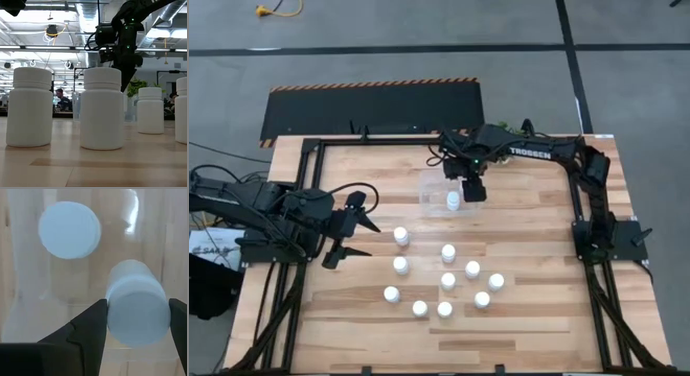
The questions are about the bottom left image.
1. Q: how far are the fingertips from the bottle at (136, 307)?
I'd put it at 0.7 cm.
